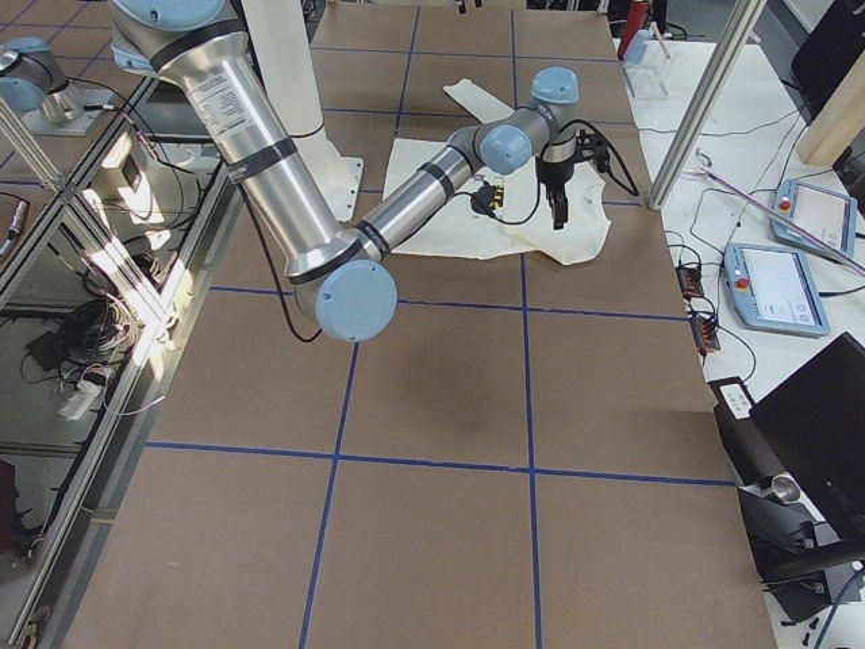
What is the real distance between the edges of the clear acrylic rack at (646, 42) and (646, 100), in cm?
21.4
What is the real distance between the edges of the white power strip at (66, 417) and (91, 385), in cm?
14.9
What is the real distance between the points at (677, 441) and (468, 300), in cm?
56.0
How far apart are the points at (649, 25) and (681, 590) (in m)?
1.980
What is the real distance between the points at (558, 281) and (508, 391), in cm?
35.2
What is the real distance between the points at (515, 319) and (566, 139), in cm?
47.0
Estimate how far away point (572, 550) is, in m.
0.923
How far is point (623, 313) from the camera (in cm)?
123.4
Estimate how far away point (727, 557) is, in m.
0.913
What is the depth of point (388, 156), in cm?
157.6
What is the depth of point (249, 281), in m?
1.284
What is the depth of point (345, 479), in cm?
100.0
